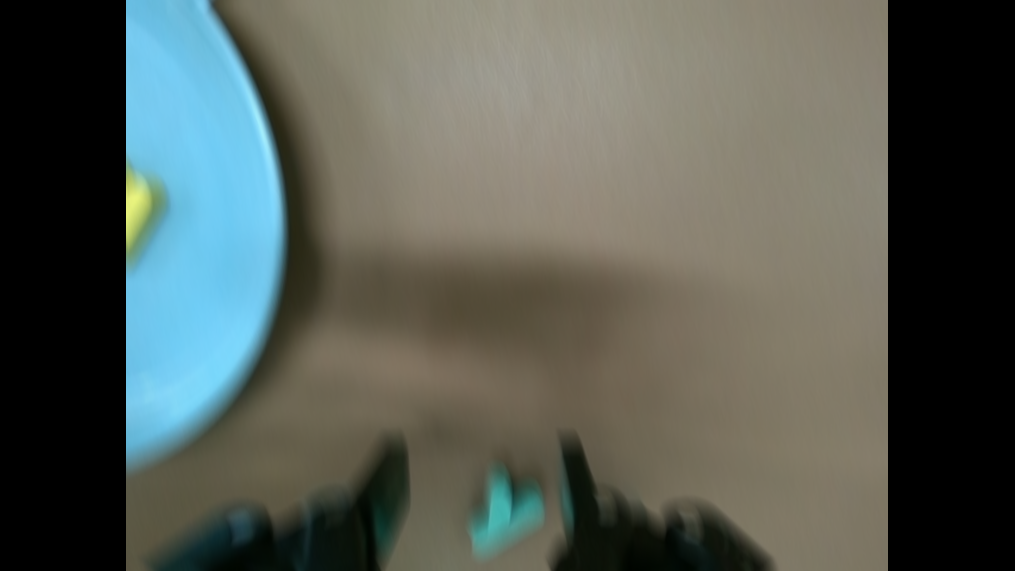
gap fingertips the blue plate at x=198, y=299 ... 0.119 meters
